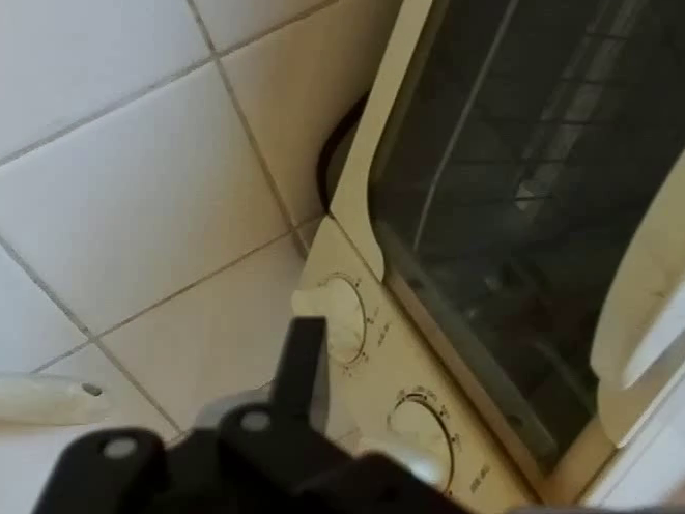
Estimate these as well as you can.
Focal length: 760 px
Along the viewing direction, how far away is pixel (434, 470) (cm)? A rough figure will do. 31 centimetres.
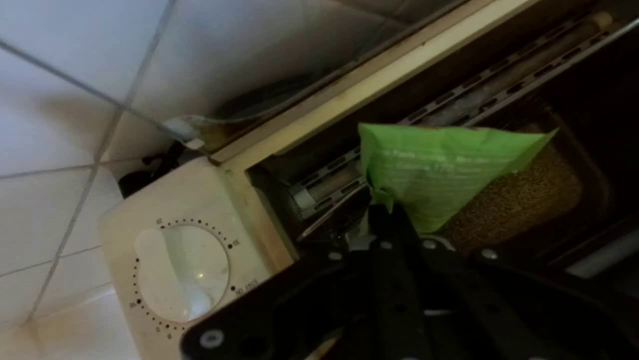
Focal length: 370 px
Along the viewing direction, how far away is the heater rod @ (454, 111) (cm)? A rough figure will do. 25 centimetres.
